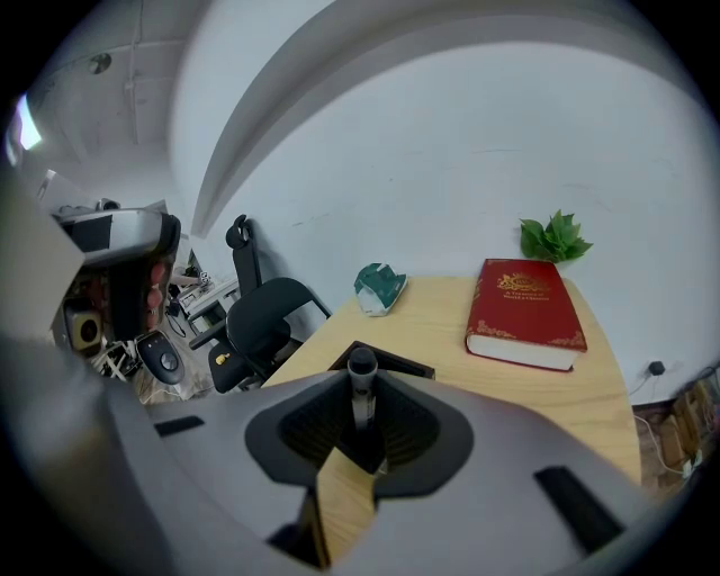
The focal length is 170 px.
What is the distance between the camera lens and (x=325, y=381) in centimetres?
8.8

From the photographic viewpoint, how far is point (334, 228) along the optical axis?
61.5 centimetres

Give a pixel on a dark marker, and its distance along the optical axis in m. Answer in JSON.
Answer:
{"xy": [360, 388], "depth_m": 0.100}

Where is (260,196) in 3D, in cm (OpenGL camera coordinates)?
(-53.8, 47.7, -74.6)

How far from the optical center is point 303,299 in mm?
873

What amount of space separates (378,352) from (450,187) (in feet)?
1.374

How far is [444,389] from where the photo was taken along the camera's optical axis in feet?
0.234

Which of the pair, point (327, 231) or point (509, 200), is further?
point (327, 231)

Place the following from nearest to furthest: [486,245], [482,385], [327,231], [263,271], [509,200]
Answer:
[482,385]
[509,200]
[486,245]
[327,231]
[263,271]

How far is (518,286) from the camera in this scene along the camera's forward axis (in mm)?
267

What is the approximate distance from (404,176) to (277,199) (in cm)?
60.2

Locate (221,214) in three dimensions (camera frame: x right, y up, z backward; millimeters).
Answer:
(-1216, 626, -1135)

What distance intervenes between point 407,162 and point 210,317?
5.547ft

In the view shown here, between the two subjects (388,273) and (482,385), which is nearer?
(482,385)

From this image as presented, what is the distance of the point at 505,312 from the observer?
230mm

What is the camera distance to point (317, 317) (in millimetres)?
1035

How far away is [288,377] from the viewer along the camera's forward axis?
12.33 inches

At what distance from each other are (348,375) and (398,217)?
465mm
